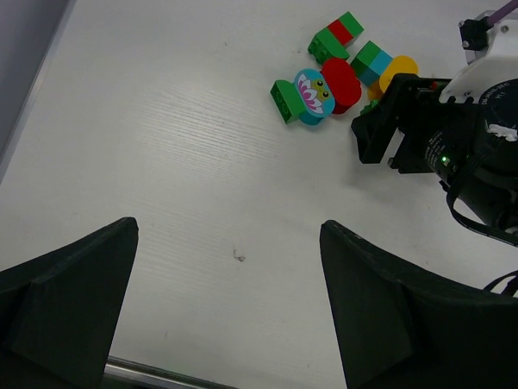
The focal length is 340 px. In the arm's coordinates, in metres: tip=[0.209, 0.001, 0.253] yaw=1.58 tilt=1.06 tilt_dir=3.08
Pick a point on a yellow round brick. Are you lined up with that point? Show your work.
Yellow round brick: at (402, 65)
Going straight down, the gripper lands at: (208, 237)
Error right in the picture: about 0.233 m
Error up in the picture: about 0.213 m
Picture right, in the arm's axes = (cos(yaw), sin(yaw)) = (cos(1.58), sin(1.58)) = (-0.009, 1.000)
Picture up, in the arm's axes = (-sin(yaw), cos(yaw)) = (-1.000, -0.009)
Move = error right * picture right + error up * picture up = 0.233 * (-0.009, 1.000) + 0.213 * (-1.000, -0.009) = (-0.215, 0.231) m
Target = tip + move = (0.209, 0.001) + (-0.215, 0.231) = (-0.006, 0.232) m
Length of the move = sqrt((-0.215)^2 + 0.231^2) = 0.316 m
Lined up (within 0.02 m)? 0.316 >= 0.02, so no
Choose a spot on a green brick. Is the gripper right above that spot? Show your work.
Green brick: at (325, 47)
Going straight down, the gripper lands at: (208, 237)
Error right in the picture: about 0.135 m
Error up in the picture: about 0.228 m
Picture right, in the arm's axes = (cos(yaw), sin(yaw)) = (cos(1.58), sin(1.58)) = (-0.009, 1.000)
Picture up, in the arm's axes = (-sin(yaw), cos(yaw)) = (-1.000, -0.009)
Move = error right * picture right + error up * picture up = 0.135 * (-0.009, 1.000) + 0.228 * (-1.000, -0.009) = (-0.229, 0.133) m
Target = tip + move = (0.209, 0.001) + (-0.229, 0.133) = (-0.020, 0.134) m
Length of the move = sqrt((-0.229)^2 + 0.133^2) = 0.265 m
Lined up (within 0.02 m)? 0.265 >= 0.02, so no
